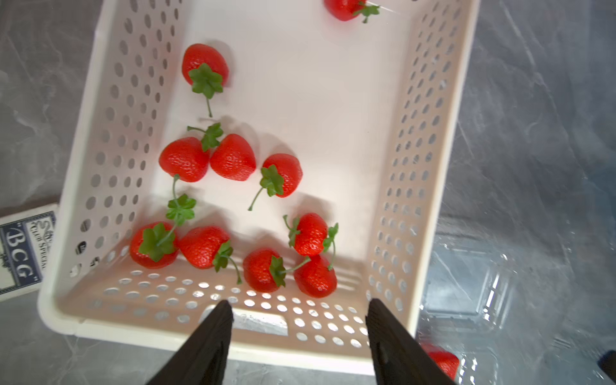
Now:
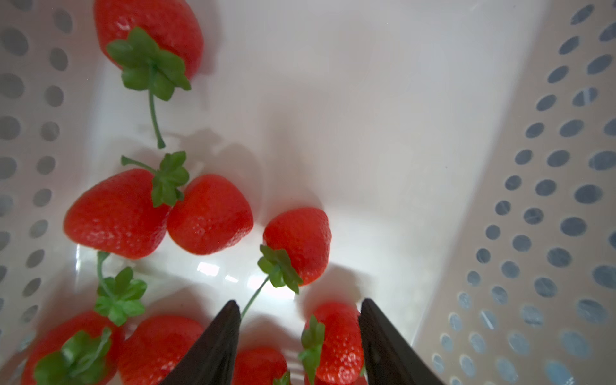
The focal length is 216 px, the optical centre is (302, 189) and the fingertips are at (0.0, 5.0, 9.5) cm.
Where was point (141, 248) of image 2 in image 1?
[196, 175]
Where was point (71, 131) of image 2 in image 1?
[161, 114]
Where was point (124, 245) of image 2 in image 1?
[188, 172]
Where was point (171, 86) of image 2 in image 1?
[212, 91]
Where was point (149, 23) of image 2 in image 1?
[207, 61]
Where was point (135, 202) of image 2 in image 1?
[193, 149]
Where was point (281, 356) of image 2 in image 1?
[277, 253]
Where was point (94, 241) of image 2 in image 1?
[173, 168]
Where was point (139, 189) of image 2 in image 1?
[195, 142]
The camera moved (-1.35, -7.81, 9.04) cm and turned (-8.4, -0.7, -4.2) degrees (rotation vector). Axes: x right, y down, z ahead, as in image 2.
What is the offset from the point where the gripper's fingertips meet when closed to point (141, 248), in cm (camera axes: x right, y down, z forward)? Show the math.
Same point in image 1: (196, 175)
Lens distortion: small
With the camera's turn undone = (196, 175) rotated by (8.4, 0.7, 4.2) degrees = (199, 135)
Disparity in y = 135 - 248 = -113 px
Pixels from centre = 135 - 189 = -54 px
Depth = (focal length × move down - pixels from centre × move ahead) / disparity = (216 × (-7.81) - (-54) × 9.04) / (-113) = (-1686.96 - (-488.16)) / (-113) = -1198.8 / (-113) = 10.6 cm
Right of the camera ≈ -7.9 cm
Down from the camera ≈ 2.7 cm
Offset = (right, down, depth) - fingertips = (-7.9, 2.7, 10.6) - (0.0, 5.0, 9.5) = (-7.9, -2.3, 1.1) cm
Between the fingers? no
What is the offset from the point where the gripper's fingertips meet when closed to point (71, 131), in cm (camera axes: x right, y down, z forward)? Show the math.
Same point in image 1: (161, 114)
Lens distortion: small
With the camera's turn undone = (161, 114) rotated by (8.4, 0.7, 4.2) degrees = (163, 66)
Disparity in x = 163 - 71 = 92 px
Pixels from centre = 163 - 302 = -139 px
Depth = (focal length × move right - pixels from centre × move ahead) / disparity = (216 × (-1.35) - (-139) × 9.04) / 92 = (-291.6 - (-1256.56)) / 92 = 964.96 / 92 = 10.5 cm
Right of the camera = (x - centre x) × depth / focal length = (71 - 302) × 10.5 / 216 = -11.2 cm
Down from the camera = (y - centre y) × depth / focal length = (131 - 189) × 10.5 / 216 = -2.8 cm
Offset = (right, down, depth) - fingertips = (-11.2, -2.8, 10.5) - (0.0, 5.0, 9.5) = (-11.2, -7.8, 1.0) cm
Between the fingers? no
